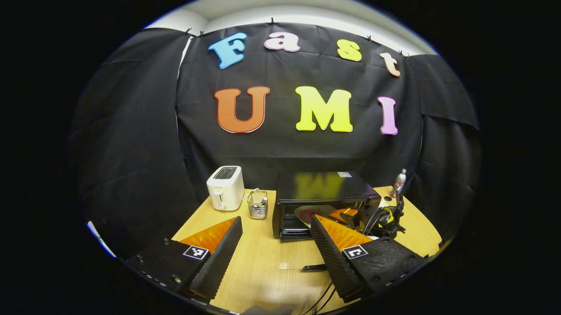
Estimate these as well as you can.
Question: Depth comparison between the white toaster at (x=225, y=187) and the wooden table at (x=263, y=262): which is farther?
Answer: That's the white toaster.

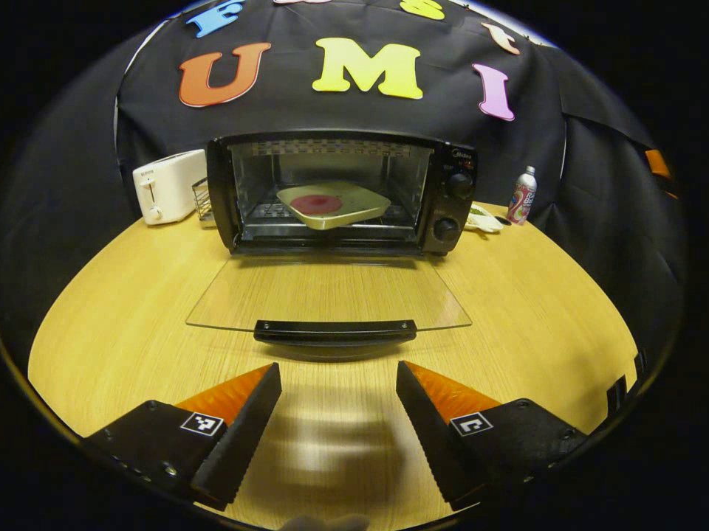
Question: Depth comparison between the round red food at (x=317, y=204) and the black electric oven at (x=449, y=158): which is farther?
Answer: That's the round red food.

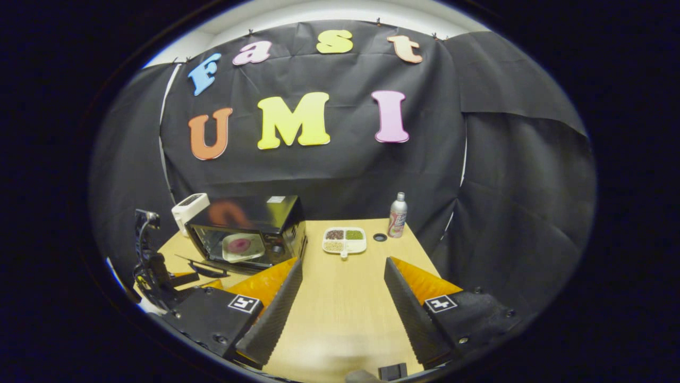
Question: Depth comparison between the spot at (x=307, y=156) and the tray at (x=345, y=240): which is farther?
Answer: That's the spot at (x=307, y=156).

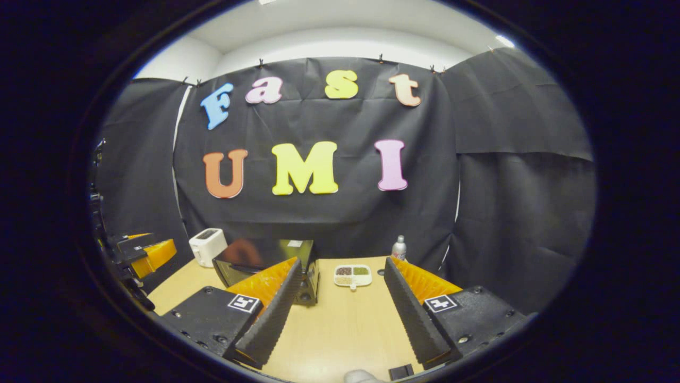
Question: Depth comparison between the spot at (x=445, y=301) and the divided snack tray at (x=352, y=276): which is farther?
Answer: That's the divided snack tray at (x=352, y=276).

